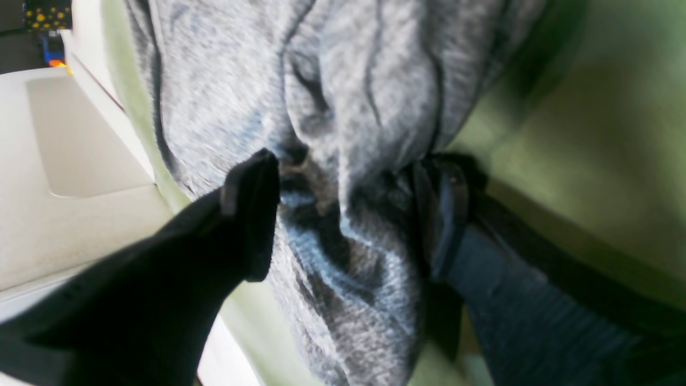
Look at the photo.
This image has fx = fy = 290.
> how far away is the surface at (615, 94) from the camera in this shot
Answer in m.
0.062 m
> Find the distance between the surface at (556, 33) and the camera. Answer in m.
0.065 m
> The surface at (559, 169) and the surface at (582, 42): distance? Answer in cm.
2.9 cm
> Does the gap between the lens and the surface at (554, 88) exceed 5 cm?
Yes
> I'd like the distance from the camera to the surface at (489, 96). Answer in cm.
7.6 cm
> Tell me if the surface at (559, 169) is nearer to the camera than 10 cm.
Yes
